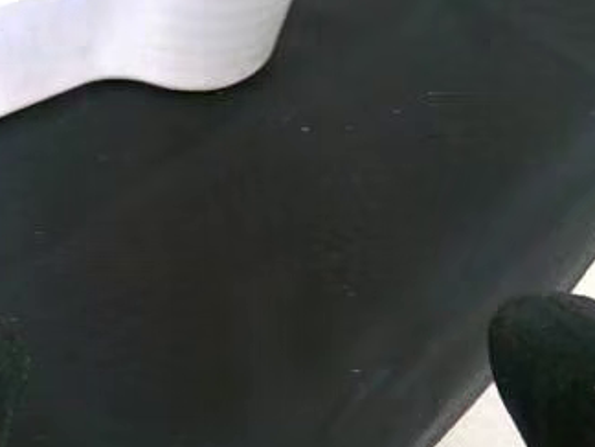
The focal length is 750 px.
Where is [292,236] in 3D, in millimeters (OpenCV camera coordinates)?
(-2, 4, 205)

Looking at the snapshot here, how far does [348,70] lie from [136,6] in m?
0.08

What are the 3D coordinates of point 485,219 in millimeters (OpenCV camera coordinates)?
(54, -1, 226)

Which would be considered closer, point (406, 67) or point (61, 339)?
point (61, 339)

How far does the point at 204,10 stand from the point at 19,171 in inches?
2.66

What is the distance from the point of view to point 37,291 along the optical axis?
0.576 feet

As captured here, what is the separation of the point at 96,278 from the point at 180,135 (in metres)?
0.06

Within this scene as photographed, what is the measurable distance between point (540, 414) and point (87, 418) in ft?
0.34

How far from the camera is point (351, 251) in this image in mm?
206

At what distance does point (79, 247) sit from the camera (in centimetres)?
18.6

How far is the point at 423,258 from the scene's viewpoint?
0.692 feet

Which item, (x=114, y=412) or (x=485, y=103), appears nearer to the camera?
(x=114, y=412)

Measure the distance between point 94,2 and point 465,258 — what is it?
4.88 inches

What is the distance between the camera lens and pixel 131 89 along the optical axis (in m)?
0.23

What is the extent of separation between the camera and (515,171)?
241 millimetres

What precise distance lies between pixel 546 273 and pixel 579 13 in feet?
0.43

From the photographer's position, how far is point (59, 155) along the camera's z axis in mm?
203

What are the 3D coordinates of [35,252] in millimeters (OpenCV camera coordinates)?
(-66, 7, 182)

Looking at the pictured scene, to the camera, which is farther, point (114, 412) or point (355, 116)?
point (355, 116)

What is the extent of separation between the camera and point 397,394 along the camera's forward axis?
0.611 ft

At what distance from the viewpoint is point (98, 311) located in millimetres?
176
